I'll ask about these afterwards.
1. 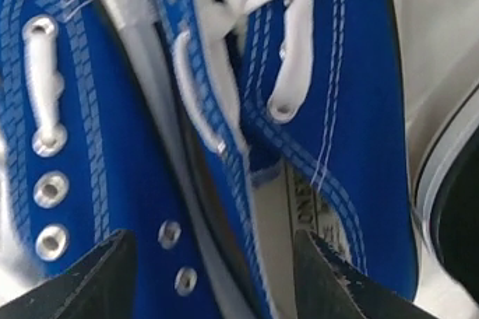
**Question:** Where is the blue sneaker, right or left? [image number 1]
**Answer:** Left

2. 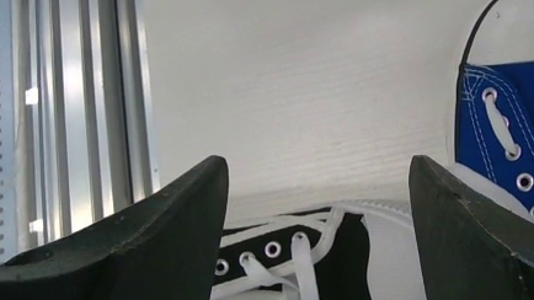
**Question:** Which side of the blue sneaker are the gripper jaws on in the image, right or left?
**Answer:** Left

